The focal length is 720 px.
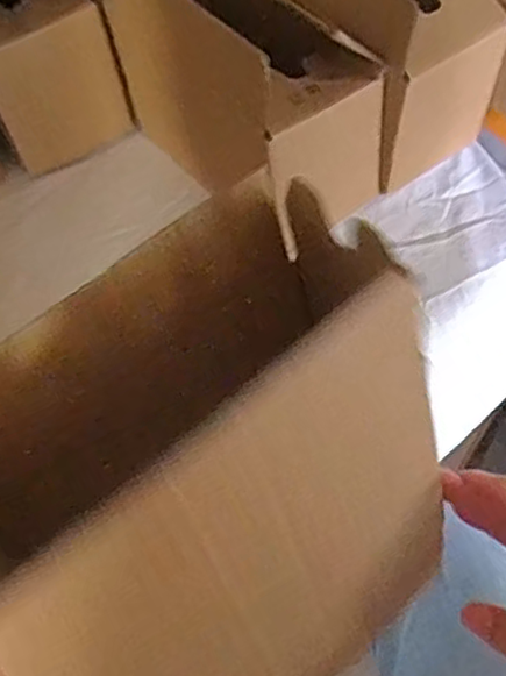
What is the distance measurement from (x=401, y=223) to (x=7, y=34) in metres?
0.301

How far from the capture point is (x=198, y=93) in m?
0.471

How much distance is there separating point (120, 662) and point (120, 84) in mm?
438

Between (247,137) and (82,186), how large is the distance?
0.647ft

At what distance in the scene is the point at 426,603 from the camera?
0.540 metres

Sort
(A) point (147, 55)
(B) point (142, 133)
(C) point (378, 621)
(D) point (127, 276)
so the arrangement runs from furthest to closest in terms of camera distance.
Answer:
1. (B) point (142, 133)
2. (A) point (147, 55)
3. (C) point (378, 621)
4. (D) point (127, 276)

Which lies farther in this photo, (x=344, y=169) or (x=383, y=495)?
(x=344, y=169)

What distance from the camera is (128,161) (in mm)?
593

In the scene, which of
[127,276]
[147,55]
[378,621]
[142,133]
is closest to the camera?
[127,276]

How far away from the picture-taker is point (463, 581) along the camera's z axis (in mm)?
531

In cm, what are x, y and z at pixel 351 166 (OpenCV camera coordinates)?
(8.3, -14.3, 60.3)

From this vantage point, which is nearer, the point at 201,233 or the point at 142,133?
the point at 201,233

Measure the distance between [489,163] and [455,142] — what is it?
0.043m

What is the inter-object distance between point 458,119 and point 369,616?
0.364 meters

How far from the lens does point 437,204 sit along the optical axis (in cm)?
54.5

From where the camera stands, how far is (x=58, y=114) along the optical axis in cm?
54.0

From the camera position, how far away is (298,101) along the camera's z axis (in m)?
0.439

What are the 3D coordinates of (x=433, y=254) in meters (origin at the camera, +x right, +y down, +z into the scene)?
(0.131, -0.061, 0.520)

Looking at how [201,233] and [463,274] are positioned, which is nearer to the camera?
[201,233]

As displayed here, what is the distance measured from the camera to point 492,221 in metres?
0.543

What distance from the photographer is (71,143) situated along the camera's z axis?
1.843 ft

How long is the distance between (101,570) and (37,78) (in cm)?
39.2

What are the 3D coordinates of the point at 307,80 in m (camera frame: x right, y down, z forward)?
(0.034, -0.158, 0.448)
